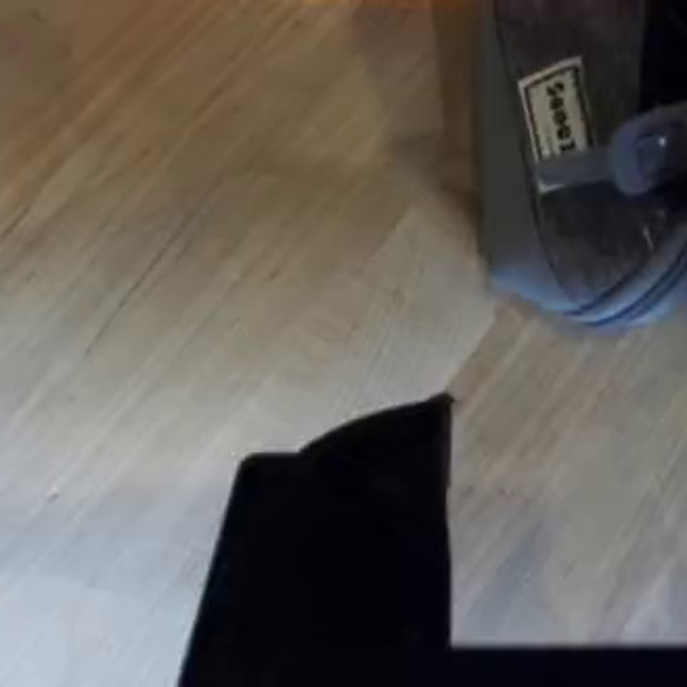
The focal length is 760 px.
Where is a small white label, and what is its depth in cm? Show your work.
Position in the image: (553, 86)
Endpoints: (524, 114), (584, 103)
Span in the image = √((584 − 524)² + (114 − 103)²) = 61 px
Actual span ≈ 1.8 cm
Depth = focal length × actual span / span in the image = 760 × 1.8 / 61 = 22.4 cm
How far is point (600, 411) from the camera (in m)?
0.26
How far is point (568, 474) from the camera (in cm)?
24.9
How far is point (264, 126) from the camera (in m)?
0.26
